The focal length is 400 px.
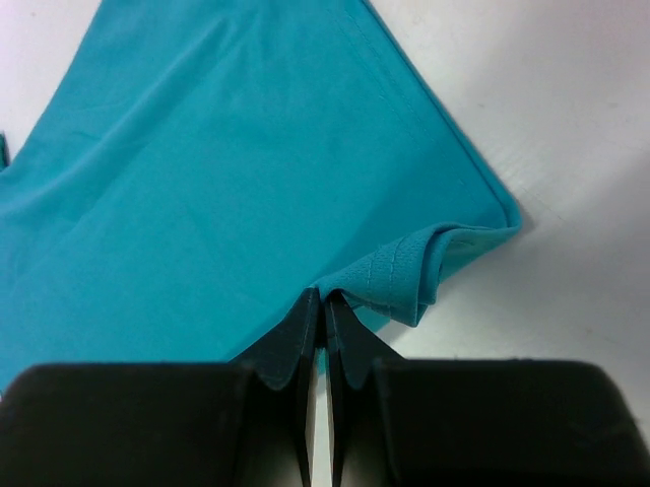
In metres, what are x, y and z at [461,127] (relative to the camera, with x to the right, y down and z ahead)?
(0.063, -0.053, 0.182)

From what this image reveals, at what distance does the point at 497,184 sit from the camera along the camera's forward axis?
176 millimetres

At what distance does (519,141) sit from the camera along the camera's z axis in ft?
0.559

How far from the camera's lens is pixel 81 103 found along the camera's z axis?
33.1cm

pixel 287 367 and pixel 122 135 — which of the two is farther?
pixel 122 135

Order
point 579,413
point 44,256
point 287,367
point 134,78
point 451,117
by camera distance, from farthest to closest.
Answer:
point 44,256, point 134,78, point 451,117, point 287,367, point 579,413

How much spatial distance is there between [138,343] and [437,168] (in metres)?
0.266

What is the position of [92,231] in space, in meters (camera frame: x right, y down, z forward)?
(-0.196, -0.009, 0.339)

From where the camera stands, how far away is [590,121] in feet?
0.514

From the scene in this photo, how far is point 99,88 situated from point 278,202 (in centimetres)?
20.1

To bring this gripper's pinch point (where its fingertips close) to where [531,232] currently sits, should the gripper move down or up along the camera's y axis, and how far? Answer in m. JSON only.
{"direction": "up", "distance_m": 0.023}

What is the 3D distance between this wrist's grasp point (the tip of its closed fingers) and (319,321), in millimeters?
30

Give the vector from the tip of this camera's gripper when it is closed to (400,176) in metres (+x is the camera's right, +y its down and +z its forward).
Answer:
(0.041, -0.051, 0.048)

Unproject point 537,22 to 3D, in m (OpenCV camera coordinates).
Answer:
(0.089, -0.090, 0.163)

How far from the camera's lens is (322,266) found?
0.737 feet

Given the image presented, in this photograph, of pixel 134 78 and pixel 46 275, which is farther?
pixel 46 275

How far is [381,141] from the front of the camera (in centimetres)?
20.1

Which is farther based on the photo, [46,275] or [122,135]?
[46,275]

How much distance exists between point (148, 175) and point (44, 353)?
0.248 m

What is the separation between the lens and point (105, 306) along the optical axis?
33.8 centimetres

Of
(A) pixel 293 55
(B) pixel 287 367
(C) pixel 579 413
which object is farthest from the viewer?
(A) pixel 293 55

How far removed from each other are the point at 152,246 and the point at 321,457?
0.618ft

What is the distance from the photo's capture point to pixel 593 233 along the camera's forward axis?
160 mm

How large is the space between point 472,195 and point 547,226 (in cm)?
3.4

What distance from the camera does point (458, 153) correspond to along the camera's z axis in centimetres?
18.2

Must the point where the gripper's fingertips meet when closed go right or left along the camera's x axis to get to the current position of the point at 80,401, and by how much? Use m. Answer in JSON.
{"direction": "left", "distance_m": 0.016}

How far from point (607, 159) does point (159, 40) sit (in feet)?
0.917
